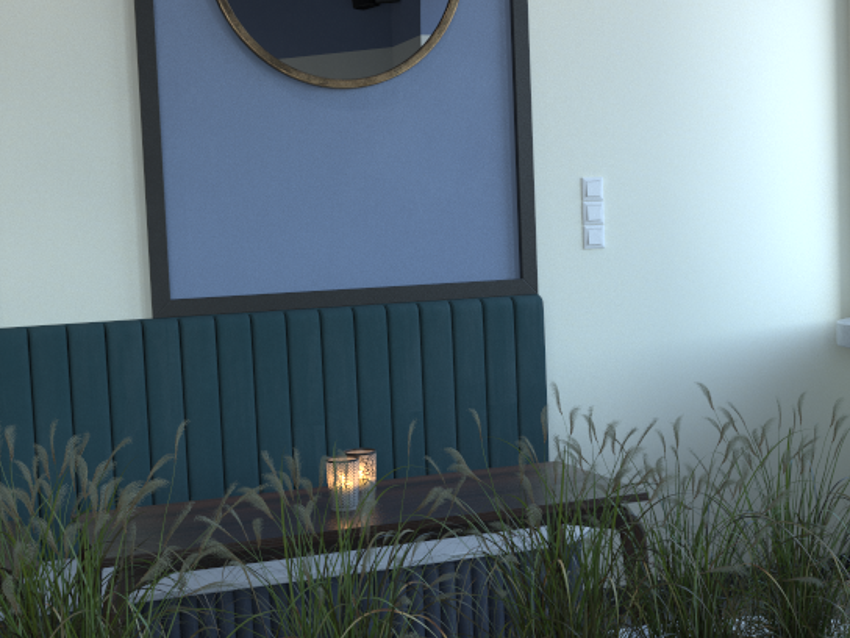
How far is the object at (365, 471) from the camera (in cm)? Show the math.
Opposite edges: (356, 448), (372, 493)
True span ≈ 11.5 cm
Span in pixels = √((372 − 356)² + (493 − 448)²) = 48 px
Focal length ≈ 1390 px
Depth = focal length × true span / span in pixels = 1390 × 11.5 / 48 = 333.0 cm
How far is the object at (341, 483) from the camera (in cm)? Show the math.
Opposite edges: (343, 454), (347, 513)
True span ≈ 13.7 cm
Span in pixels = √((347 − 343)² + (513 − 454)²) = 59 px
Depth = focal length × true span / span in pixels = 1390 × 13.7 / 59 = 322.8 cm
